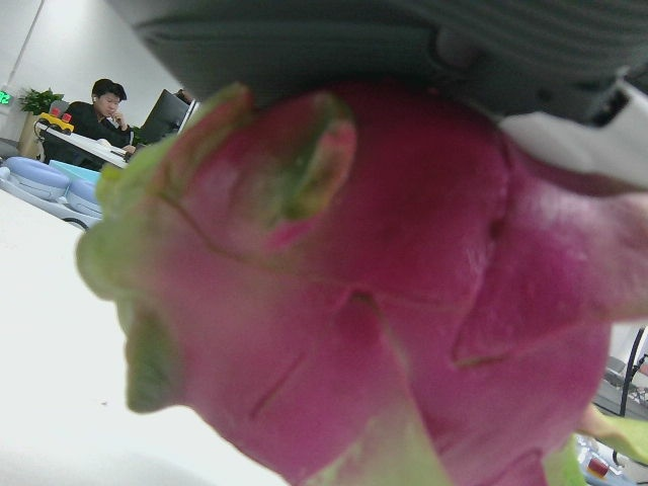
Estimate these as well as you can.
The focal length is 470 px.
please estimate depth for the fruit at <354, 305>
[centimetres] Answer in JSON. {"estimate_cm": 8.4}
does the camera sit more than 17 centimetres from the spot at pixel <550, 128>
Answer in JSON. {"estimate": false}
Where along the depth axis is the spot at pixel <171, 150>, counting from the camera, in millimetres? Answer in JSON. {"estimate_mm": 88}
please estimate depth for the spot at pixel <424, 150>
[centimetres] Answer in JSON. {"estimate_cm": 8.3}
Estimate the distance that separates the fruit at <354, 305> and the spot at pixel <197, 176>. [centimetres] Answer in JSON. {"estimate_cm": 3.7}
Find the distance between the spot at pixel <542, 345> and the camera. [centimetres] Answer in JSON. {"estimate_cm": 8.8}
